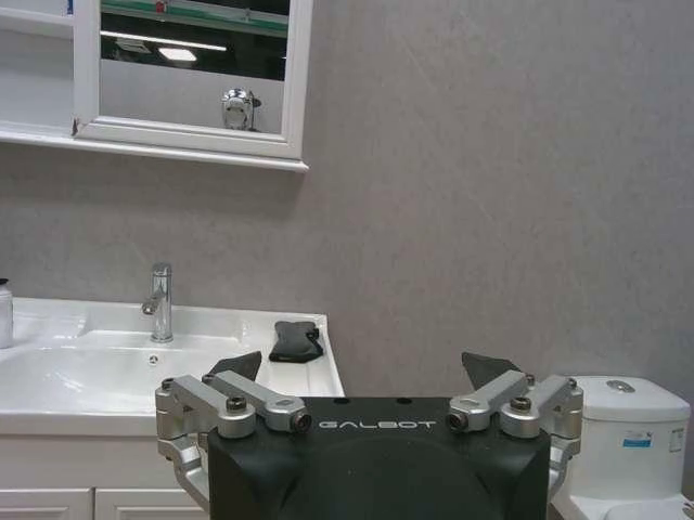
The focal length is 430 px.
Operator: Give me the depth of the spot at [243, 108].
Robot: Roughly 0.971 m from the viewpoint.
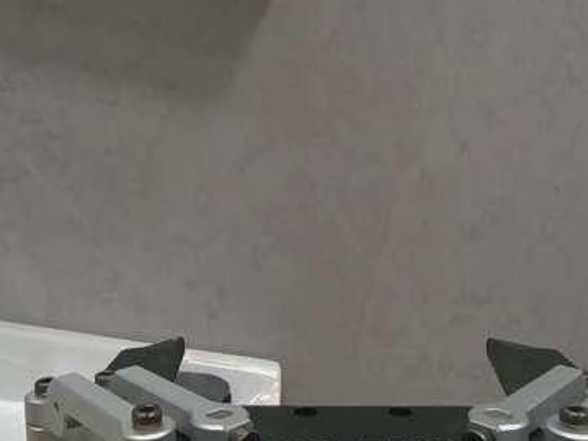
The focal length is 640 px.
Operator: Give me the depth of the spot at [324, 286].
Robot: Roughly 0.674 m from the viewpoint.
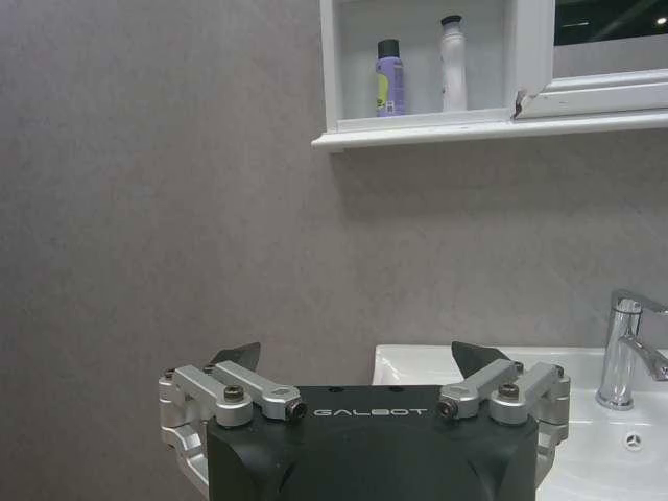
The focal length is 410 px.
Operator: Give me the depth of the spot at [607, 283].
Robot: Roughly 0.707 m from the viewpoint.
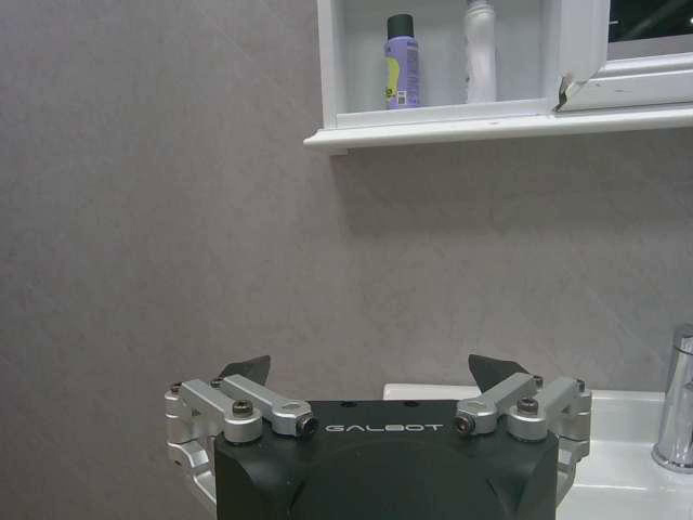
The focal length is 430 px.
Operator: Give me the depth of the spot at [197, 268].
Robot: Roughly 0.732 m from the viewpoint.
